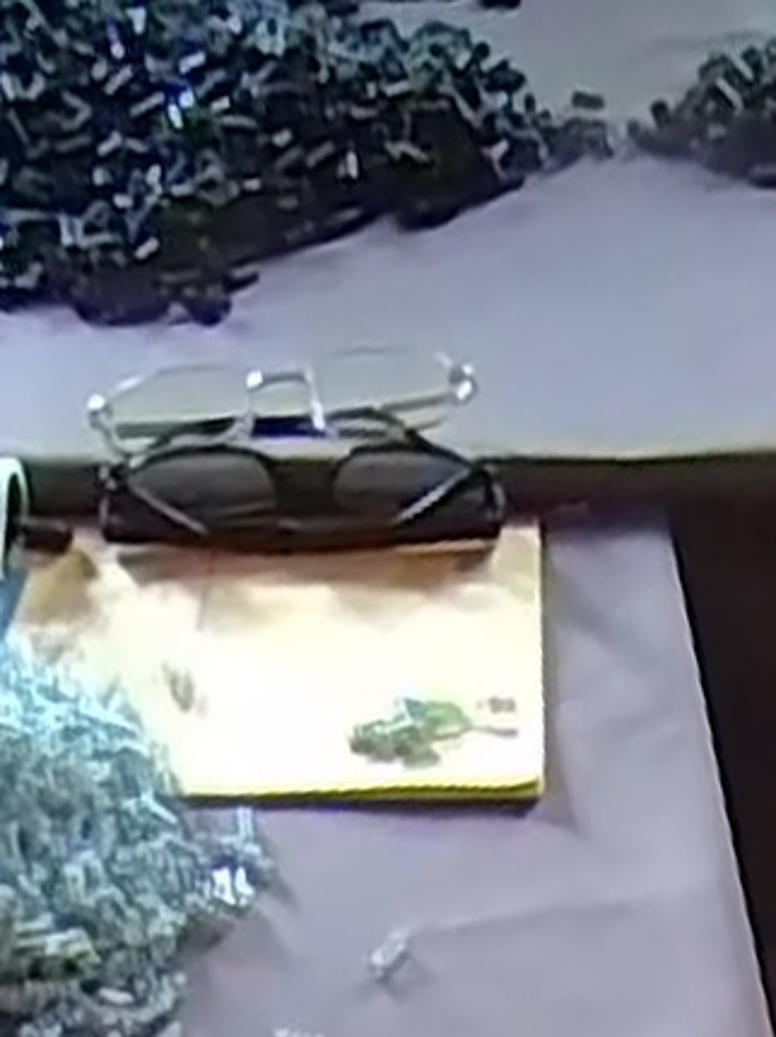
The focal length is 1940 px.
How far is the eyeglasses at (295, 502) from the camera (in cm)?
67.1
